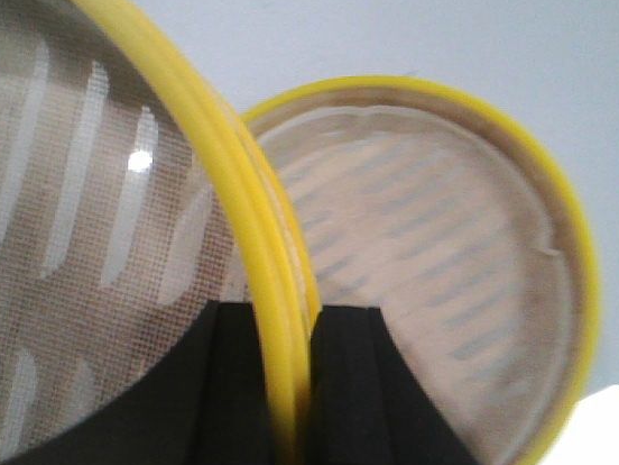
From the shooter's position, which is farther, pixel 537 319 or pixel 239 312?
pixel 537 319

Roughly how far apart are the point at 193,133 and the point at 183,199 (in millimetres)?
50

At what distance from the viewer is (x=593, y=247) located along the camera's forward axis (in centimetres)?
31.7

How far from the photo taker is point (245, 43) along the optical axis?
1.162 ft

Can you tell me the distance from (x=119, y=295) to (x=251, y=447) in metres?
0.08

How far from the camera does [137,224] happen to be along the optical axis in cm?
14.7

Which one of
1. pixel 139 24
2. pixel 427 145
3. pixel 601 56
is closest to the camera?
pixel 139 24

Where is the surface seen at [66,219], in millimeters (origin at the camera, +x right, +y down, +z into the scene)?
(-67, -4, 150)

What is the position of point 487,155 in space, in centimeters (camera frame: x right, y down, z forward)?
(9.3, -4.0, 29.0)

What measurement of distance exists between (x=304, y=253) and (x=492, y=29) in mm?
291

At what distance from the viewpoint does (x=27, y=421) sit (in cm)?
14.3

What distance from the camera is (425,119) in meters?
0.29

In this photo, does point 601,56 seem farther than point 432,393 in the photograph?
Yes

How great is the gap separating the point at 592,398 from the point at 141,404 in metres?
0.29

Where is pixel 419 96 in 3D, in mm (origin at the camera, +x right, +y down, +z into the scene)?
(59, -72, 294)

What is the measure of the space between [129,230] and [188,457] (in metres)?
0.09

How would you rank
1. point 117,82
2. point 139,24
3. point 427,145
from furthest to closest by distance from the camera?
point 427,145 > point 117,82 > point 139,24

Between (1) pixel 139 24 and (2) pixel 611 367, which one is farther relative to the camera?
(2) pixel 611 367

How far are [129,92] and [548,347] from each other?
0.753ft

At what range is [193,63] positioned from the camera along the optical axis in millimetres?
353

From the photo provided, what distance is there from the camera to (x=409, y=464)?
73 millimetres

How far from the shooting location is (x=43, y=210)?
0.15m

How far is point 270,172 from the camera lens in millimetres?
116
